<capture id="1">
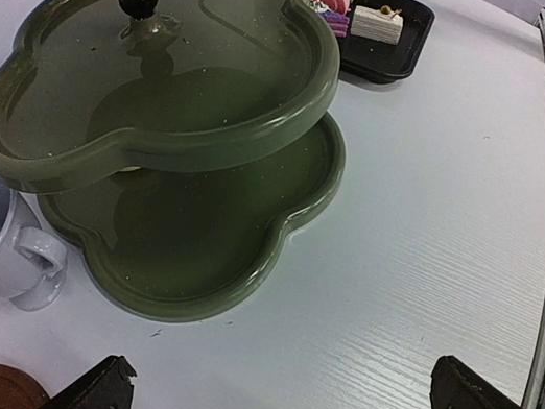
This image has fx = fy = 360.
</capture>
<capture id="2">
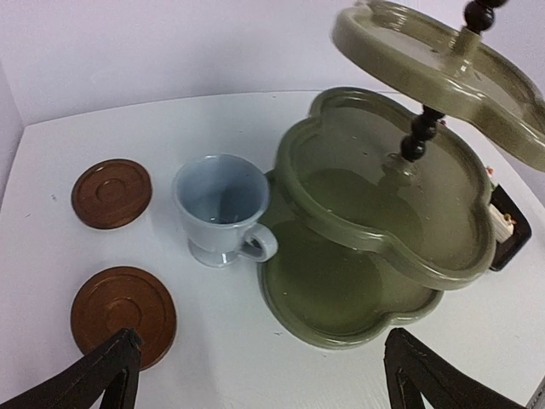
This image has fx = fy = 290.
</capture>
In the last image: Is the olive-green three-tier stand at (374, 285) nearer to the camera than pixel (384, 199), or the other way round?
Pixel (384, 199)
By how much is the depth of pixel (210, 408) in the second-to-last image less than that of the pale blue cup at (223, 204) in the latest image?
107 mm
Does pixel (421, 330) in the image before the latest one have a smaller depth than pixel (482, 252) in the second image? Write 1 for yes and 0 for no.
0
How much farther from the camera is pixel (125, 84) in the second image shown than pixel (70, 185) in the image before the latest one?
305 mm
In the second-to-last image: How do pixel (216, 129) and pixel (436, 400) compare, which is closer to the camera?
Pixel (436, 400)
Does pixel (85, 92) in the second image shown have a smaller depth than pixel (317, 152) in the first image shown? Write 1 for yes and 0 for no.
0
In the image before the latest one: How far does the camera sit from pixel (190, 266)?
Around 253 mm
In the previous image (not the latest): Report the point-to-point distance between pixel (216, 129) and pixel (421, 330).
Around 201 mm
